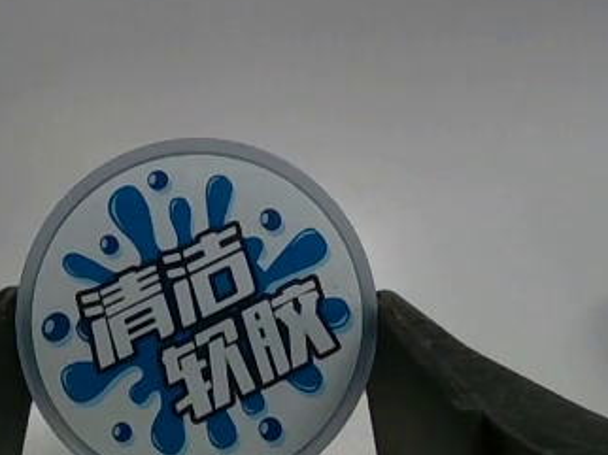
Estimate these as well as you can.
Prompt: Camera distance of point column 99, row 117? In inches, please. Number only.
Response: 14.7

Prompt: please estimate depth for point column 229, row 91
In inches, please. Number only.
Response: 16.0

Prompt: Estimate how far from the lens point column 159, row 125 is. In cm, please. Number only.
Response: 38.3

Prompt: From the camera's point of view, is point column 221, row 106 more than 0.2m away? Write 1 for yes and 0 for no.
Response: 1

